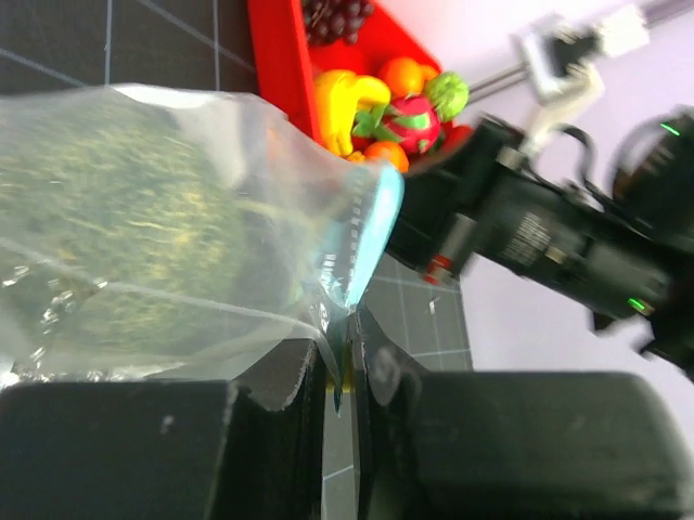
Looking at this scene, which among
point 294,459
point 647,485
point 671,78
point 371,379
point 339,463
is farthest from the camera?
point 671,78

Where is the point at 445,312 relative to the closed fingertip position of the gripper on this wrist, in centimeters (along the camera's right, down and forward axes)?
(17.3, 7.0, 59.6)

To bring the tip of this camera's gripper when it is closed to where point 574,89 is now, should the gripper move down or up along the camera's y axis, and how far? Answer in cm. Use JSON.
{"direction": "up", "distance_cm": 10.7}

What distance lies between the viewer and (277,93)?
0.439 meters

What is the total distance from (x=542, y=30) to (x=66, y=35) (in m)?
0.319

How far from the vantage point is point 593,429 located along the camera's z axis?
0.104 ft

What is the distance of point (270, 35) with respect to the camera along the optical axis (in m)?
0.447

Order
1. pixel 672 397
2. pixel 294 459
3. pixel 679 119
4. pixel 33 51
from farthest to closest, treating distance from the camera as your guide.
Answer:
pixel 672 397 > pixel 33 51 > pixel 679 119 > pixel 294 459

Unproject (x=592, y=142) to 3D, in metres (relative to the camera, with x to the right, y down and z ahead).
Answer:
(0.449, -0.220, 0.774)

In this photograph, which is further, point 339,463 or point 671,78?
point 671,78

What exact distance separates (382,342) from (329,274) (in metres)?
0.048

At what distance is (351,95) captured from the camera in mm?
485

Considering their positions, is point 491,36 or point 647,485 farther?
point 491,36

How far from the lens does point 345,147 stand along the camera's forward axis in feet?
1.601

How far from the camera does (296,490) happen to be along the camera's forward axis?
2.49 inches

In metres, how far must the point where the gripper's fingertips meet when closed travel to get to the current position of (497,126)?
0.147

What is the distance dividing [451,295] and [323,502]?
18.44 inches

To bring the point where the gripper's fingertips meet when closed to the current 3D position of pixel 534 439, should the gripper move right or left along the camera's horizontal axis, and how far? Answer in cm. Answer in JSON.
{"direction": "right", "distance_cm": 1.7}

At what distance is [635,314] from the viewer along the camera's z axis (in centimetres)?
24.5

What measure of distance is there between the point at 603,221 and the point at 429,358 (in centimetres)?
45.1

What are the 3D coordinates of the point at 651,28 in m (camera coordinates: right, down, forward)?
(0.529, -0.408, 0.735)

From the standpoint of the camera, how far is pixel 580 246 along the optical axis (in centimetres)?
24.0

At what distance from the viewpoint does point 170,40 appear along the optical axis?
382 mm

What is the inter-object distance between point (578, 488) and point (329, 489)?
17.44 inches

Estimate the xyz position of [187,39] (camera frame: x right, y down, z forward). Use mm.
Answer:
(-152, -210, 398)

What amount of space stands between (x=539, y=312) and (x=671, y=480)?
0.837 metres

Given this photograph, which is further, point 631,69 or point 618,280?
point 631,69
